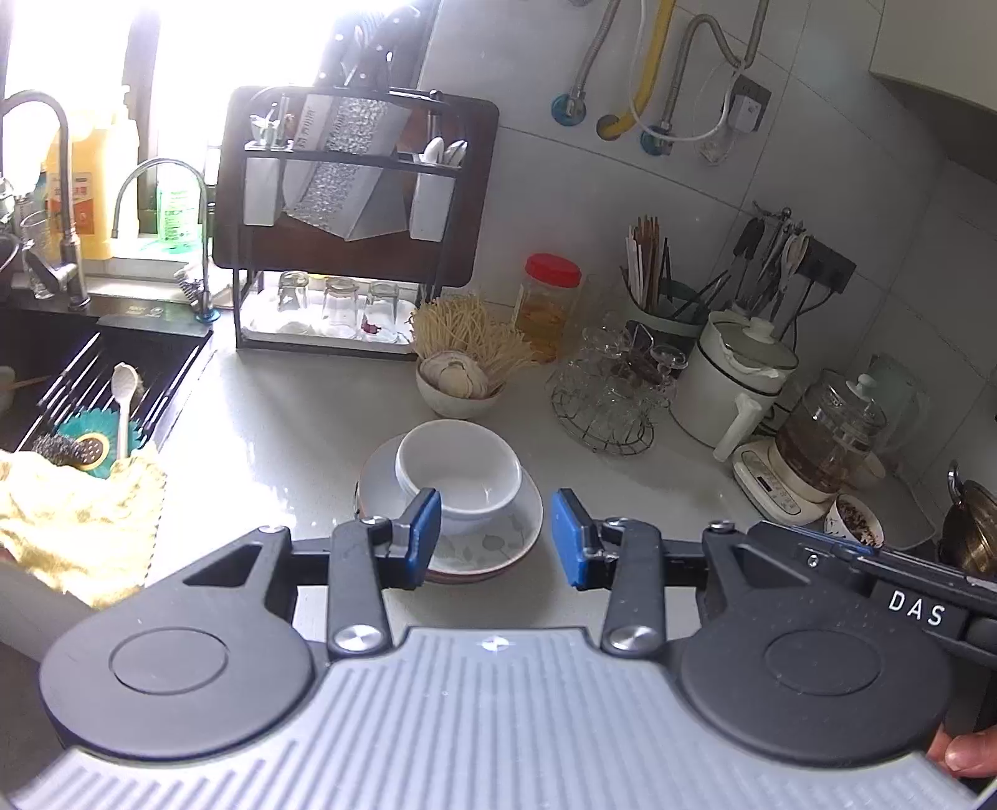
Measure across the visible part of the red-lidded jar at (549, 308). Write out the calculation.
Physical size: about 8.7 cm
Opposite edges: (517, 300), (568, 314)
Apparent size = sqrt((568 - 517)^2 + (314 - 300)^2) = 53 px
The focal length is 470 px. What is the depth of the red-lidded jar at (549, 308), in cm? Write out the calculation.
Distance = focal length * physical size / apparent size = 470 * 8.7 / 53 = 77.2 cm
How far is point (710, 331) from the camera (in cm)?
69.8
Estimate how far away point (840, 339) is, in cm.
99.6
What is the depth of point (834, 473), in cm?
58.7
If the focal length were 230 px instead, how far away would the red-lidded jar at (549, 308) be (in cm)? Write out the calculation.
Distance = focal length * physical size / apparent size = 230 * 8.7 / 53 = 37.8 cm
